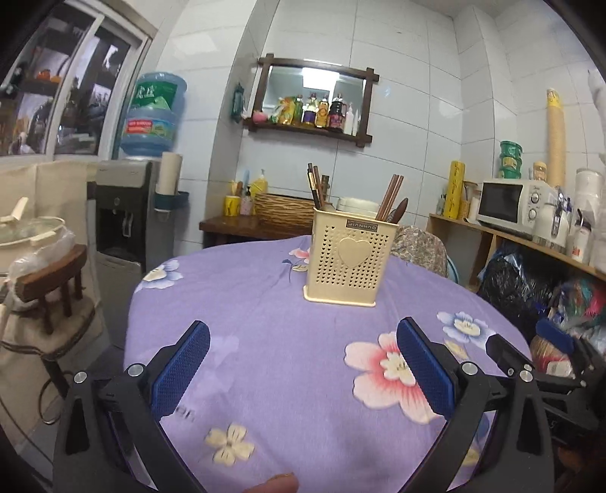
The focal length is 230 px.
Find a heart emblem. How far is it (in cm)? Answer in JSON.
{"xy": [354, 252], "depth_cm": 37.2}
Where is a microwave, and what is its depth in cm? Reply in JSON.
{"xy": [499, 209], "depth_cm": 82.3}
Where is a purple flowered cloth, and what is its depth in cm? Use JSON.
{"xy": [302, 387], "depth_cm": 20.6}
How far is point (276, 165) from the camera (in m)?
1.323
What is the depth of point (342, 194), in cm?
136.8
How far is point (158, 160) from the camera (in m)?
0.734
